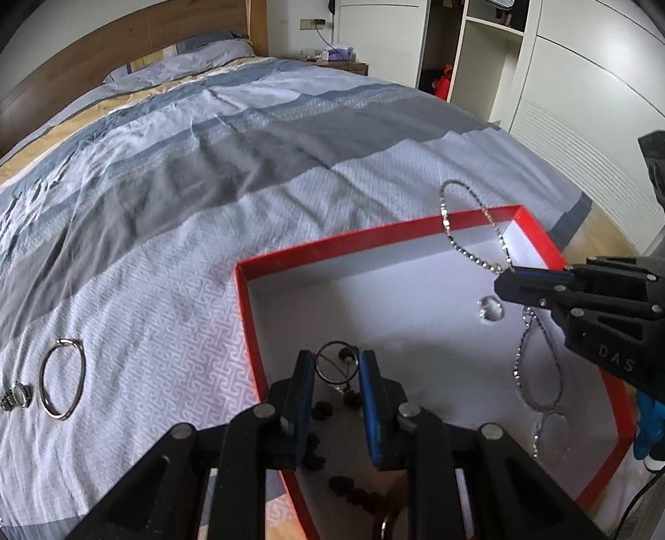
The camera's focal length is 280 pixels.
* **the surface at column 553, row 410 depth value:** 4.6 inches
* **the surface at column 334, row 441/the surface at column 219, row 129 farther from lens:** The surface at column 219, row 129
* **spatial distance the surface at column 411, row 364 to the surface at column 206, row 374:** 4.5 inches
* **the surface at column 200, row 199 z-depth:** 8.8 inches
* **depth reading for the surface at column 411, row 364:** 5.5 inches
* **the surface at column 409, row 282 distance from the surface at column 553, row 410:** 5.3 inches
